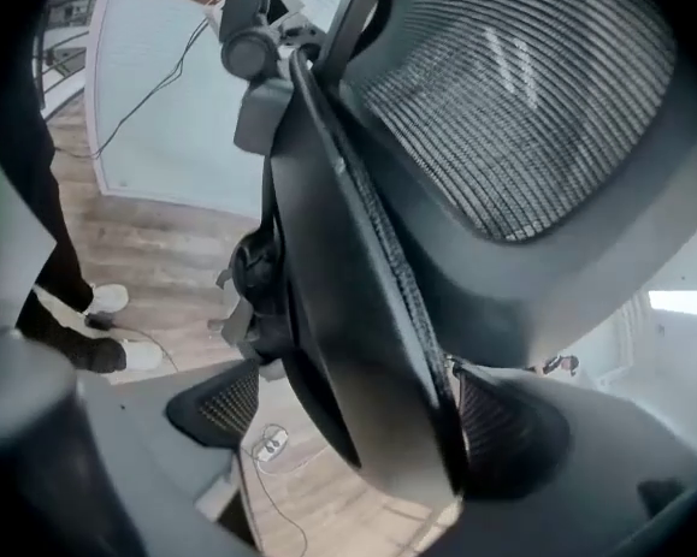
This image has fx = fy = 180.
What's the depth of the spot at column 229, row 189 in this frame?
Answer: Approx. 0.878 m.
Camera-to-spot at column 230, row 159 range?
Answer: Approx. 0.739 m.
depth from camera for the spot at column 219, row 258
Answer: Approx. 0.870 m.
Compare the depth of the spot at column 201, row 337 and the spot at column 222, row 227; which is closer to the camera?
Answer: The spot at column 201, row 337.
What's the depth to the spot at column 276, row 400?
Answer: Approx. 0.785 m.
Tell me how far into the scene the spot at column 204, row 164 sits, measured from the camera.
Answer: Approx. 0.695 m.
I'd like to know the distance between the spot at column 204, row 164 and the spot at column 229, row 189.
Answer: Approx. 0.204 m.
